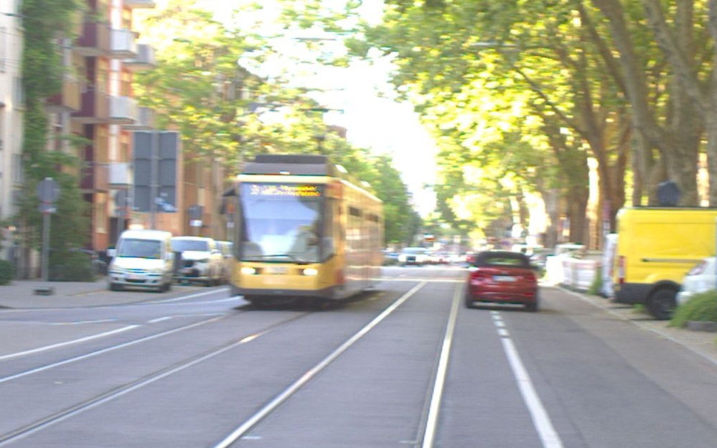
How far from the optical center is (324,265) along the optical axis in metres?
53.5

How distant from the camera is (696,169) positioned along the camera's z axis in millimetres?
67608

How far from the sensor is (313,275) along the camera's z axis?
53.4 meters

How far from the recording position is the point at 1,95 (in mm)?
76256

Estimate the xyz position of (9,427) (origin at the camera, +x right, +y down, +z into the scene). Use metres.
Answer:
(-2.78, 1.62, 19.26)

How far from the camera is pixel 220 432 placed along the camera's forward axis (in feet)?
63.5

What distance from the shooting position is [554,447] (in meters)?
18.7

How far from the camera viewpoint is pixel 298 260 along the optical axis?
53577mm

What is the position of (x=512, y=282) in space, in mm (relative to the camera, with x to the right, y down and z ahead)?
(3645, 1376, 57759)

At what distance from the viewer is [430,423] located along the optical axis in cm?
2102

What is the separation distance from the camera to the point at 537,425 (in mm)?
20910
